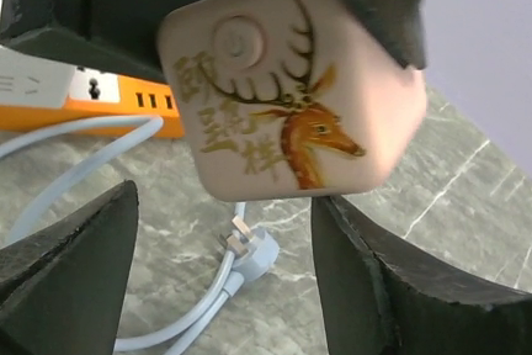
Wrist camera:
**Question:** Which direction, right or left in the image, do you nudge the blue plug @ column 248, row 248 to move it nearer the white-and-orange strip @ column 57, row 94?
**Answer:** left

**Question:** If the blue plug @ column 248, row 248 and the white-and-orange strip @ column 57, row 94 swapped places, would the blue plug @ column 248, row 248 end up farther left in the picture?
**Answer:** yes

